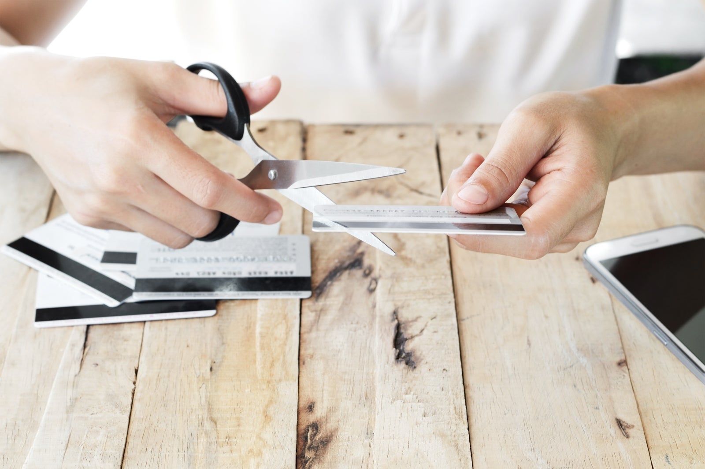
max dimension of the white credit card at (414, 220) - 0.082m.
point-to-point distance the white credit card at (414, 220)–the scissors at (276, 168) - 0.072m.
